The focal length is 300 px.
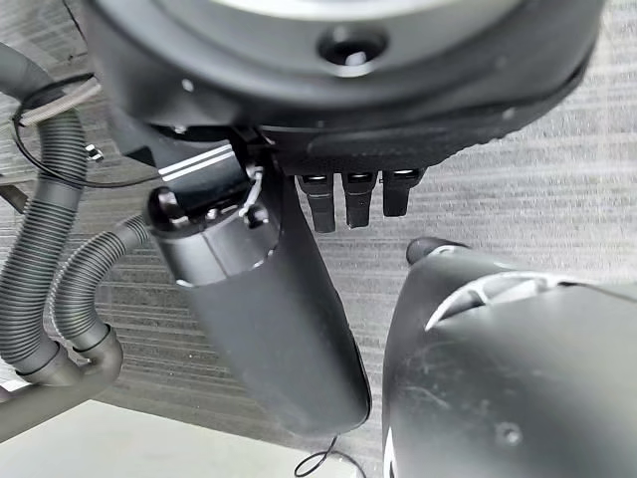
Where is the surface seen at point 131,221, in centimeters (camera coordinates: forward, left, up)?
(47.3, 29.4, 4.3)

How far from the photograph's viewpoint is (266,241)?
0.072 metres

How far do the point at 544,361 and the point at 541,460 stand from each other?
0.102 feet

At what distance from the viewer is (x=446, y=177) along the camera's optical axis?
1.835 ft

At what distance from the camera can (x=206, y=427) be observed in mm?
760

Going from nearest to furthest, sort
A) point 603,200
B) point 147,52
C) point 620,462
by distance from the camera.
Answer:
point 147,52
point 620,462
point 603,200

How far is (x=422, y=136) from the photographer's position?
6.2 cm

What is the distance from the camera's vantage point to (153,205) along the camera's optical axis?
7.0cm

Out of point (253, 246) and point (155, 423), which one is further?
point (155, 423)

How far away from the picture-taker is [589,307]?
0.109 metres

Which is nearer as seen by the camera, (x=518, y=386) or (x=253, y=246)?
(x=253, y=246)

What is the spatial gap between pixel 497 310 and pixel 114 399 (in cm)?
102.9

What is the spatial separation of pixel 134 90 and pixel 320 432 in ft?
0.381

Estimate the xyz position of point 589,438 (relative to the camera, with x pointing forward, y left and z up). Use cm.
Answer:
(7.6, -6.9, -4.8)

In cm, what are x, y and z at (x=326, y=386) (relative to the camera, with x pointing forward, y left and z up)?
(10.1, -0.3, -4.6)

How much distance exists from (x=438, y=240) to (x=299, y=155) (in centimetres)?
54.0

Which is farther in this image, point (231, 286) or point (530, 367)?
point (530, 367)

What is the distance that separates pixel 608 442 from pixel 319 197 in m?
0.117

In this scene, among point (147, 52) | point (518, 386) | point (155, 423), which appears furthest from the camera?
point (155, 423)

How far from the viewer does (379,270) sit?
0.609 meters

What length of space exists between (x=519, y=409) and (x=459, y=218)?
521 mm

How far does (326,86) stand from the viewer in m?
0.050

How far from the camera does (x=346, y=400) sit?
10.8cm
